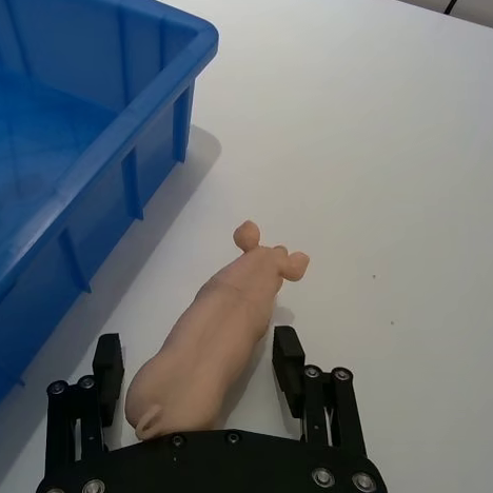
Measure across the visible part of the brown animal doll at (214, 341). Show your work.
Physical size ≈ 2.7 cm
Opposite edges: (179, 320), (248, 362)
Size in the image = √((248 − 179)² + (362 − 320)²) = 81 px
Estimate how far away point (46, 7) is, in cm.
21.6
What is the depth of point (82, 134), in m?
0.234
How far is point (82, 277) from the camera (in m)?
0.172
